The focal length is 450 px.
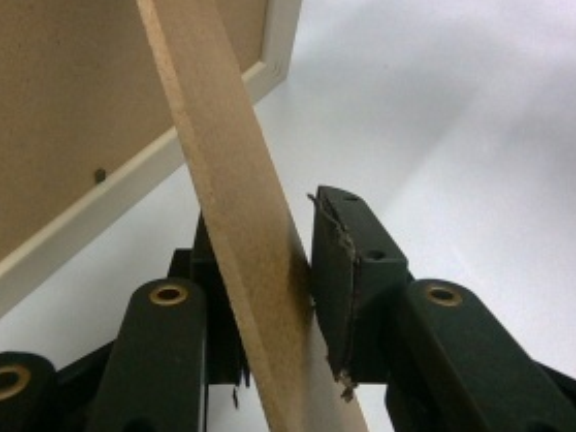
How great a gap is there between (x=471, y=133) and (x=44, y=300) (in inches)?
8.57

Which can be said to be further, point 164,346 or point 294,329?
point 294,329

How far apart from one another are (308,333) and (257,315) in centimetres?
2.4

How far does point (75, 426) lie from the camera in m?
0.060

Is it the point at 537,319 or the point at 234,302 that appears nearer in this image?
the point at 234,302

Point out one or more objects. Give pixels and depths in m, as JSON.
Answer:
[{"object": "cardboard stand", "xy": [238, 220], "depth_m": 0.074}]

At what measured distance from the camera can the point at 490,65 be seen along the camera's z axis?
274 mm

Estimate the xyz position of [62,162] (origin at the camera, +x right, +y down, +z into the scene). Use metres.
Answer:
(-0.078, -0.019, 0.147)

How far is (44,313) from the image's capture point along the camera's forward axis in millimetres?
160

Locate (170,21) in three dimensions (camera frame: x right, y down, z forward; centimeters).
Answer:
(-2.0, -3.3, 7.4)

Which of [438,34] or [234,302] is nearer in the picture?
[234,302]

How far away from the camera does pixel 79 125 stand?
14.5cm

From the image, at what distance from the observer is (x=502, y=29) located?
0.965ft

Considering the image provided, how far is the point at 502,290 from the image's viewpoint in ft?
0.645

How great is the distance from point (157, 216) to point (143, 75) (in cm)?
6.1

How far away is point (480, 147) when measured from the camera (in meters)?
0.238

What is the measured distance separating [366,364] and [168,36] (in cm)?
6.6

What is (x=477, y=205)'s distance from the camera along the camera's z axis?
0.716ft
